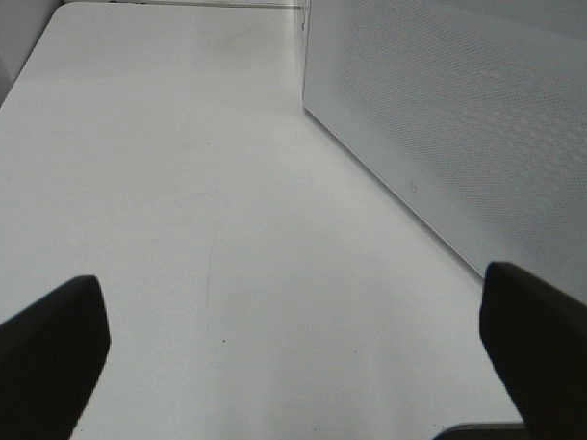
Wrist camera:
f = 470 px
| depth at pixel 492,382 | 14 in. |
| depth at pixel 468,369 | 14 in. |
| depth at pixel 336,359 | 14 in. |
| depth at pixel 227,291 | 16 in. |
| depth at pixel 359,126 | 18 in. |
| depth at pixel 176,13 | 27 in. |
